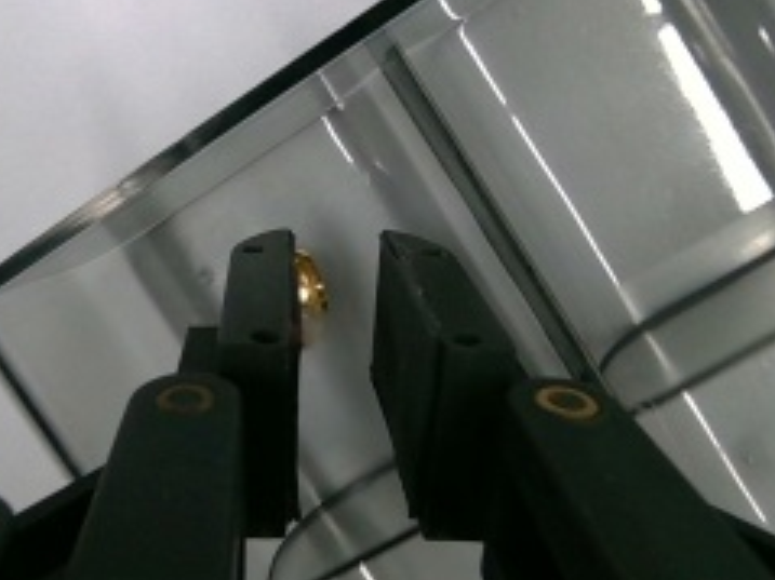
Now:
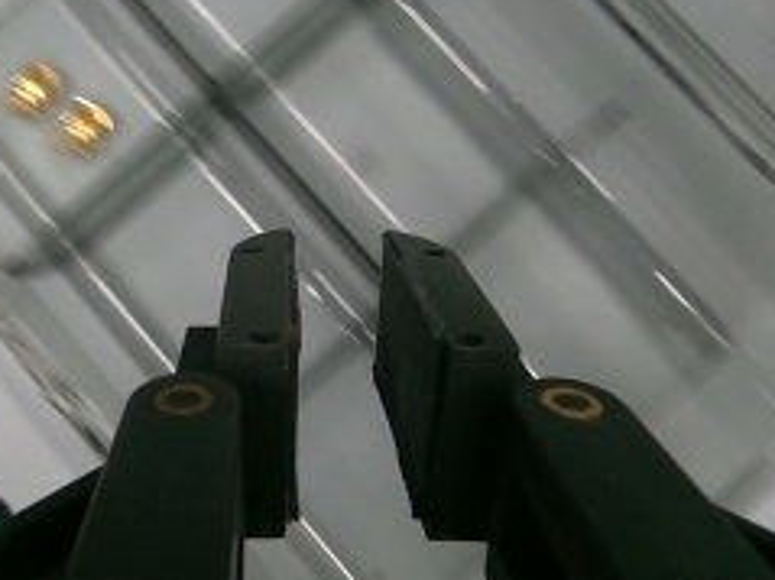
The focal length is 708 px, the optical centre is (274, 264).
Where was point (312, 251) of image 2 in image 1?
hidden
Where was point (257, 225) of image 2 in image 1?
hidden
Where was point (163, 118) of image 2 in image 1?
hidden
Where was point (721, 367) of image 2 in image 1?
out of view
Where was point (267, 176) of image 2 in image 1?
hidden
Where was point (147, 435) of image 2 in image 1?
on the gripper
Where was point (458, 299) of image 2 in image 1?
on the gripper
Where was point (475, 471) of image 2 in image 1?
on the gripper
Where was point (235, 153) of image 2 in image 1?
hidden
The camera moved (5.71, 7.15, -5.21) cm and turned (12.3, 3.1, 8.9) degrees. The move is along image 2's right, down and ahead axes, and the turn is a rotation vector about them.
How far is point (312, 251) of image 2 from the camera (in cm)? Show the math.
In image 1: hidden, so can't triangulate
Estimated depth ≈ 16.7 cm
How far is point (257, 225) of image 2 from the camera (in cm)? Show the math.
In image 1: hidden, so can't triangulate
Estimated depth ≈ 16.9 cm
